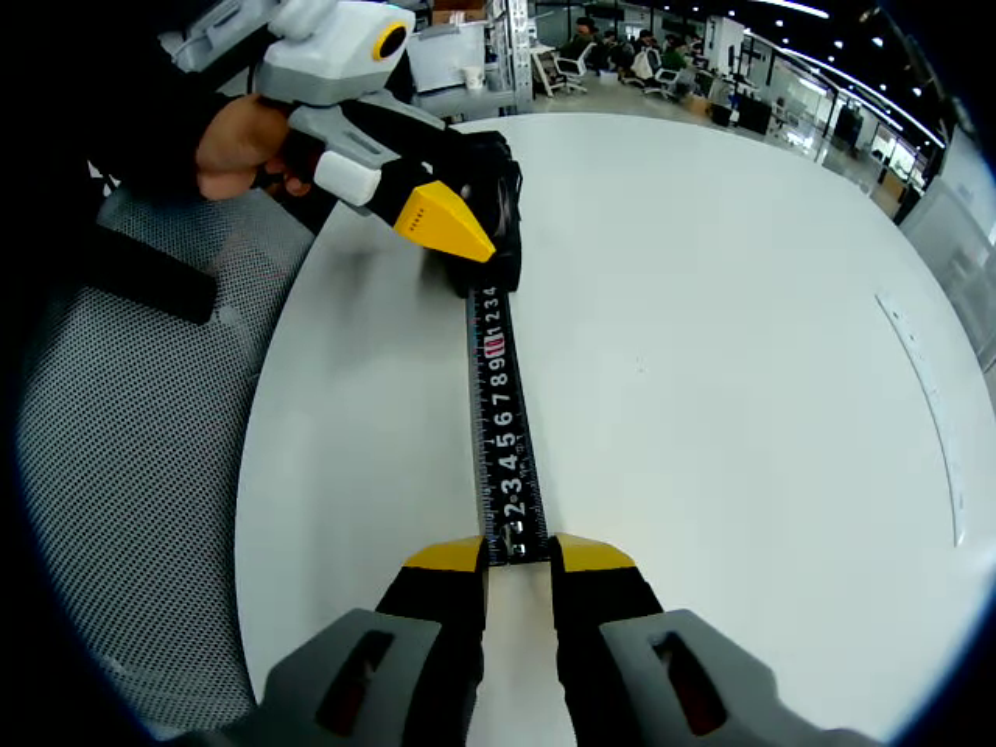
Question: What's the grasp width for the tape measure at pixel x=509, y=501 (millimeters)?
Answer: 23

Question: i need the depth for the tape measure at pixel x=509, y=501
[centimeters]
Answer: 12.1

